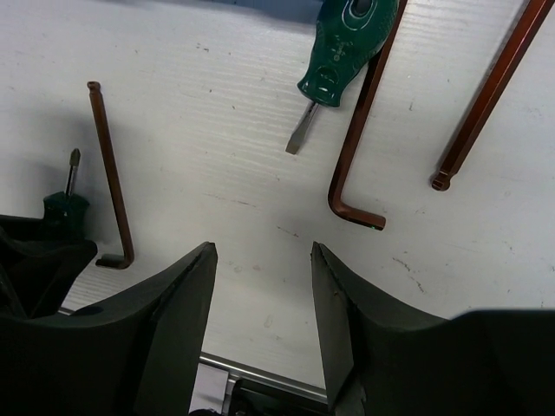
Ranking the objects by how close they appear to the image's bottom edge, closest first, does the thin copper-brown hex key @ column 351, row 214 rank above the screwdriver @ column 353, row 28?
yes
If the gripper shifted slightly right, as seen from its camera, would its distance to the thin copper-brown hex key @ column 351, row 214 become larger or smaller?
smaller
